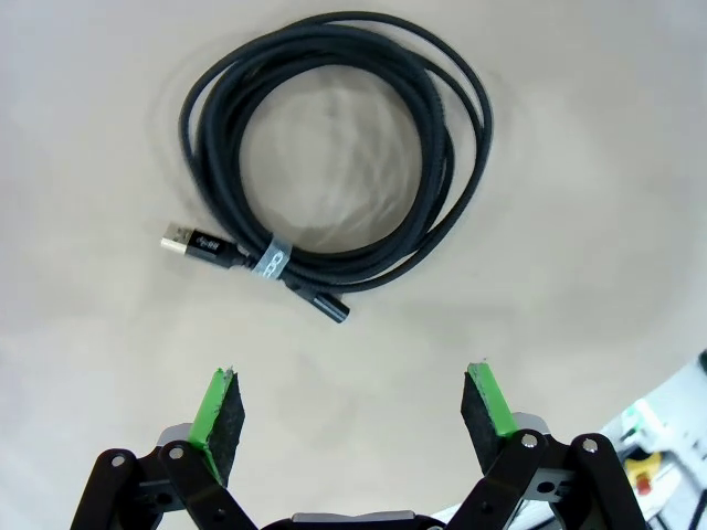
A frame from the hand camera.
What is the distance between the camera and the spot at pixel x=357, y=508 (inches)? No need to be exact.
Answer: 12 inches
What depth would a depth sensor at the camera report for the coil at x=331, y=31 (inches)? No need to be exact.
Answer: 5 inches
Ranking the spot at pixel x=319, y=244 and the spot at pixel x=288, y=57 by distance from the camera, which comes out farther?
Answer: the spot at pixel x=319, y=244
